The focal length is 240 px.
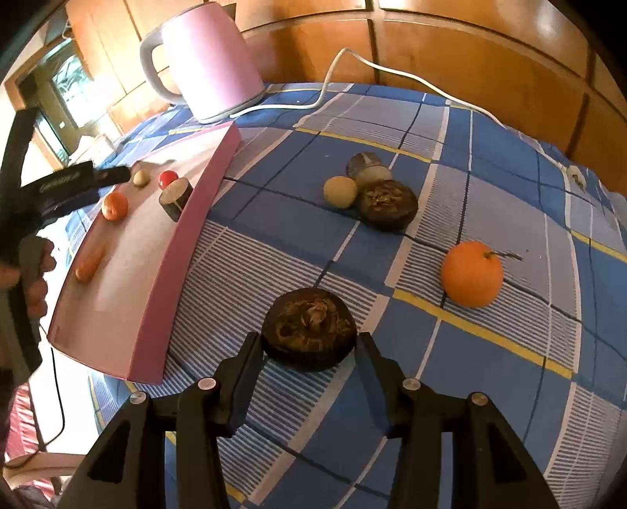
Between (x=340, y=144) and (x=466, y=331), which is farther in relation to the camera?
(x=340, y=144)

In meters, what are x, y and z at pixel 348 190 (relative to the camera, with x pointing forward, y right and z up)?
(0.167, 0.029, 0.061)

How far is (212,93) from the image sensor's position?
0.298 m

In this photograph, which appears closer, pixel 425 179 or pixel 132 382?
pixel 132 382

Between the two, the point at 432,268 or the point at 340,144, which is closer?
the point at 432,268

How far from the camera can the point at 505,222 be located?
15.2 cm

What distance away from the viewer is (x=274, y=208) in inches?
7.63

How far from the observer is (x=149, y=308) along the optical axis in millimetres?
123

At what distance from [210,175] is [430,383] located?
237mm

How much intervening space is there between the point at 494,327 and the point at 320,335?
11.3 cm

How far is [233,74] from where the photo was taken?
283 mm

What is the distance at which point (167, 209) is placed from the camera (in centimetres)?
18.8

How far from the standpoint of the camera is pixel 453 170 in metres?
0.190

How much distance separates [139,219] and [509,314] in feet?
1.180

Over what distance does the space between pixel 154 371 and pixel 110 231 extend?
23.2 centimetres

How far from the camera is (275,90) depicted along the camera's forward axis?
36.9 centimetres

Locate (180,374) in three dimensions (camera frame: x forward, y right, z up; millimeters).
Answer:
(130, -82, -65)

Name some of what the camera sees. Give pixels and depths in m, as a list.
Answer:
- yellow fruit [340,191]: 0.168 m
- dark brown wrinkled fruit [310,329]: 0.107 m
- orange [472,274]: 0.109 m
